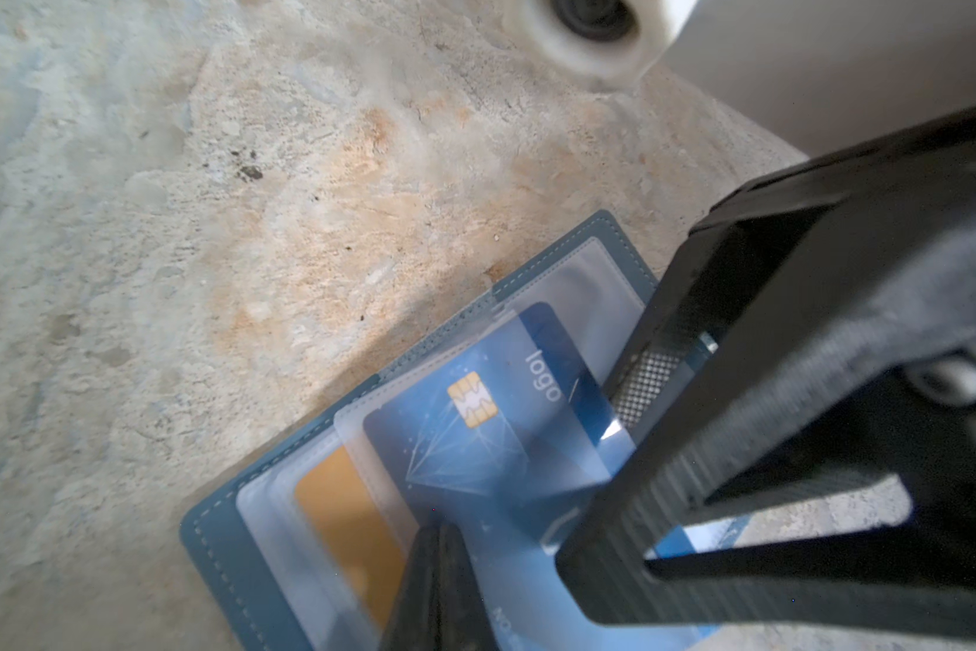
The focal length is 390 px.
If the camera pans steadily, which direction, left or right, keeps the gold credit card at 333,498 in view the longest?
left
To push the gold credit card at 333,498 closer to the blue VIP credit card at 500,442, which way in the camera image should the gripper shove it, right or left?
right
